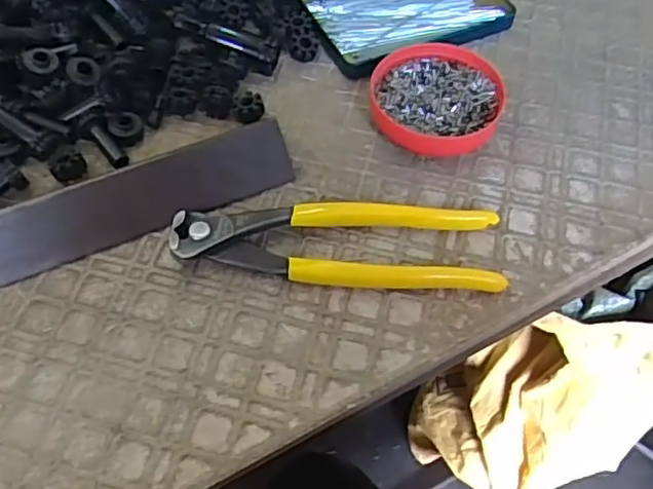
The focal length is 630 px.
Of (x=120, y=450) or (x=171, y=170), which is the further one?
(x=171, y=170)

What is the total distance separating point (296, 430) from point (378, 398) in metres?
0.039

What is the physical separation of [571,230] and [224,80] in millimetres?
221

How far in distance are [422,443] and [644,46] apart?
28.04 inches

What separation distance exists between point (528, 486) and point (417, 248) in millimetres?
669

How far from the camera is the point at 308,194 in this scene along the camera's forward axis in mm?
352

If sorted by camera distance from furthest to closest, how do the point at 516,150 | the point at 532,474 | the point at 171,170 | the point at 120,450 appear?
the point at 532,474
the point at 516,150
the point at 171,170
the point at 120,450

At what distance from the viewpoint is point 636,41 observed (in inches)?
17.09

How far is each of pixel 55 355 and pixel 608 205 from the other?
0.299 m

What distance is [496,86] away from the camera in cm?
37.4

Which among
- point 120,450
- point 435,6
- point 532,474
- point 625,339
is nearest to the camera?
point 120,450

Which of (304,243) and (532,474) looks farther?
(532,474)

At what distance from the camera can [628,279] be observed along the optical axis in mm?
630

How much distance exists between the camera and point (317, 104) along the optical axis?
0.389 meters

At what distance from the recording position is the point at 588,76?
0.410m

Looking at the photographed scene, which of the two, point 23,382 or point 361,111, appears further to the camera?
point 361,111

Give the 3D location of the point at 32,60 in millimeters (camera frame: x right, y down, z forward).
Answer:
(-172, -108, 367)

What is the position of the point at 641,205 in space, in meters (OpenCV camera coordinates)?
(0.176, -0.022, 0.350)

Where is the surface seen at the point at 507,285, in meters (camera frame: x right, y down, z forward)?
(0.091, 0.020, 0.316)

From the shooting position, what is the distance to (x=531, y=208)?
0.347 m

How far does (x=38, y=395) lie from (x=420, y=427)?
0.768 metres

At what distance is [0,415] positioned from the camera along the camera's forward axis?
0.280 metres

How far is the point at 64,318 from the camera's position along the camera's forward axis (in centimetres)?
30.6
